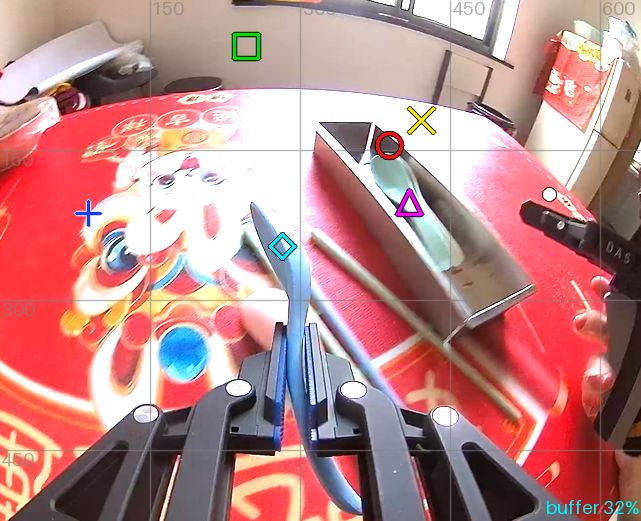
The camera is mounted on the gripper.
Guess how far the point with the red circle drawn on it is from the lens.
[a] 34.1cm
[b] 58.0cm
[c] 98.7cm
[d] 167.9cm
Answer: a
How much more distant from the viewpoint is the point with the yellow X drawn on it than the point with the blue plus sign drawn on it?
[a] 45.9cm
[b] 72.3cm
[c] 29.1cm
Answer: c
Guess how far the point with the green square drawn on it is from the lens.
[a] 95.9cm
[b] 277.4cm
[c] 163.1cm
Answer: a
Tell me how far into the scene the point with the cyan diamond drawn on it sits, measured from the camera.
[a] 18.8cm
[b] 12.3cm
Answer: b
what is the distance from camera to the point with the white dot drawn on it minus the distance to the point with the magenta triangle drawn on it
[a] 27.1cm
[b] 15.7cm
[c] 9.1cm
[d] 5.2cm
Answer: b
